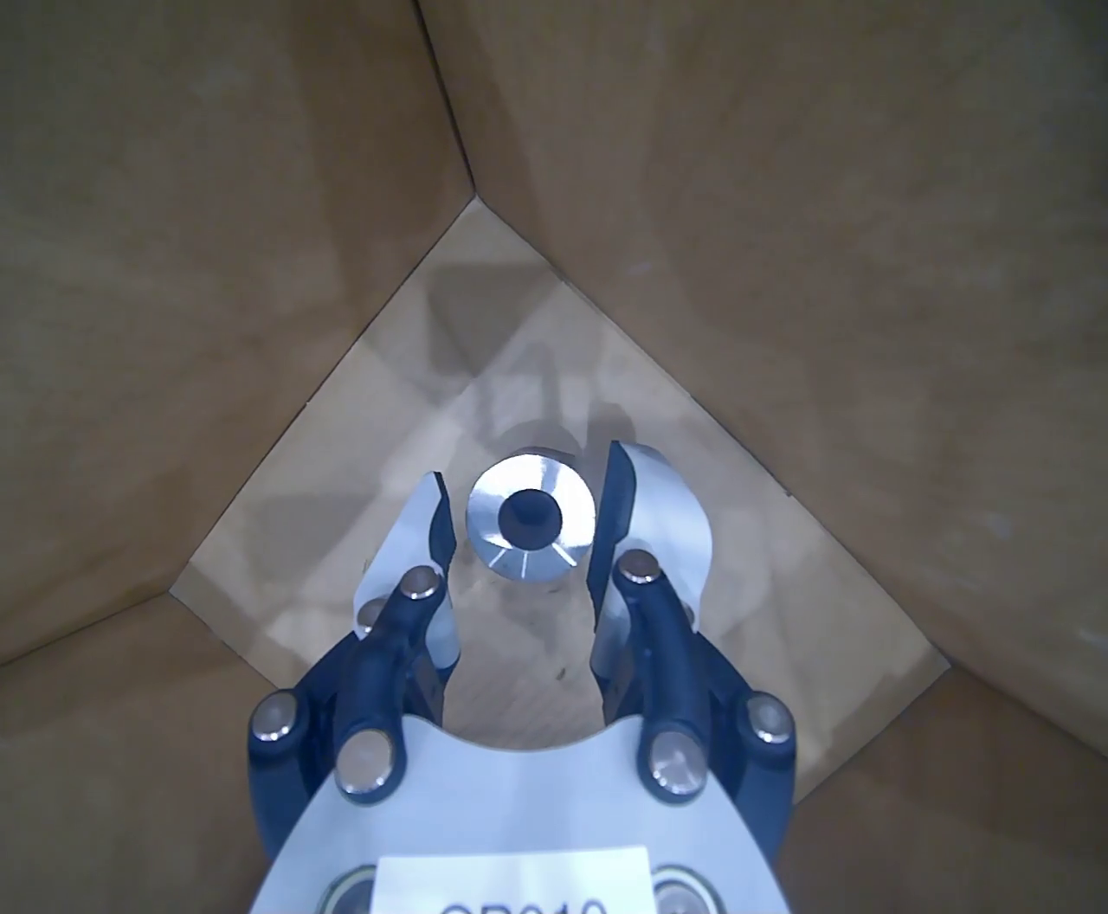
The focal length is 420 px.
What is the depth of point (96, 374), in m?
0.088
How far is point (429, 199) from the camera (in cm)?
13.3
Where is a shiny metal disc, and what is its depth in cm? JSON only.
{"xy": [529, 512], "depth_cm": 12.3}
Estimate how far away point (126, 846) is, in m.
0.110
